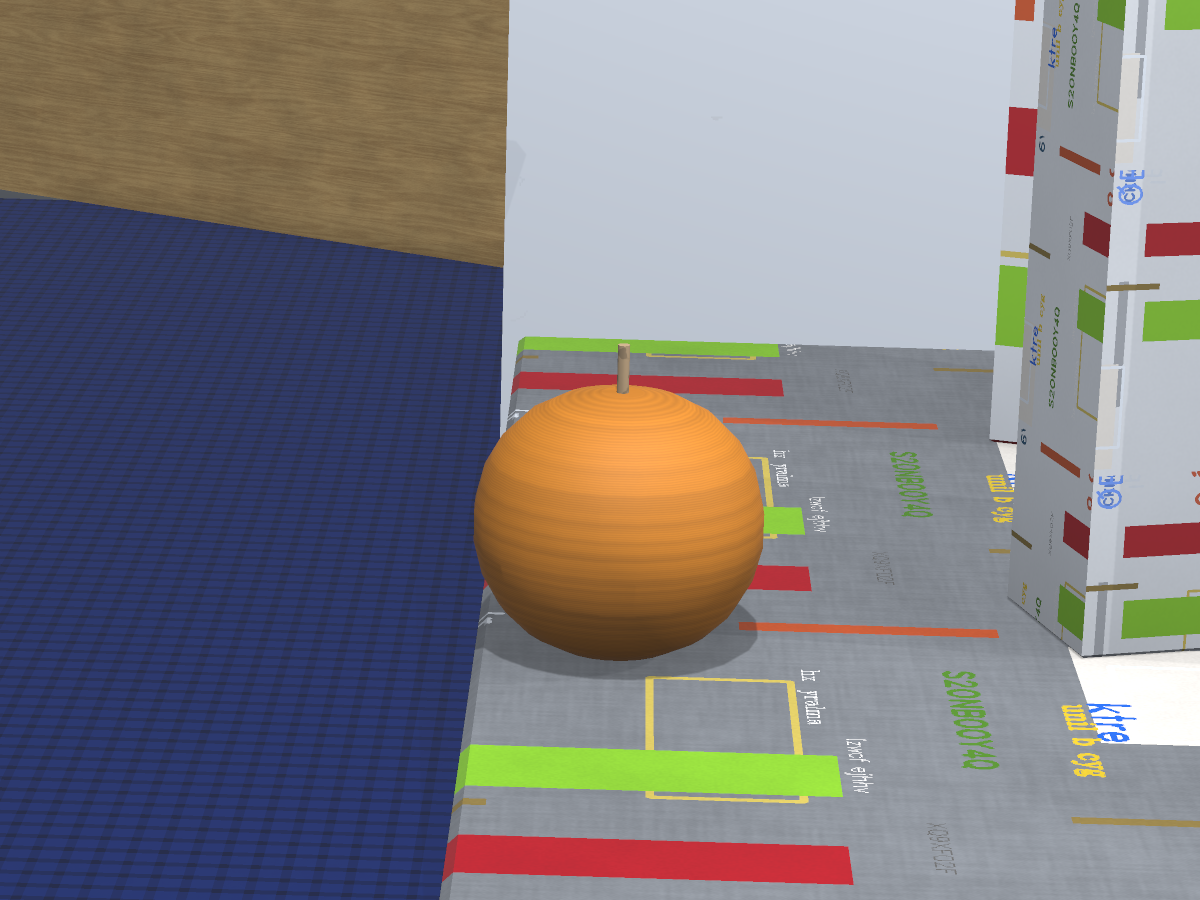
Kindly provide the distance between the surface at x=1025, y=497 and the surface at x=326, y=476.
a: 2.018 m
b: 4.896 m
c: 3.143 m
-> c
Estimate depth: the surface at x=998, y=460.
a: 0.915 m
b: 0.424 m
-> a
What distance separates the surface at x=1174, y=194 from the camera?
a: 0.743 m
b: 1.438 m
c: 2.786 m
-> a
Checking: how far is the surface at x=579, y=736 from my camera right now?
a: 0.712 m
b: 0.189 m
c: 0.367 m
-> a
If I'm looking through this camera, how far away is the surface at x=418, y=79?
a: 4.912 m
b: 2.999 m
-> a
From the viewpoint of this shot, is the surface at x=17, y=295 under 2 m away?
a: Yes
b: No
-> b
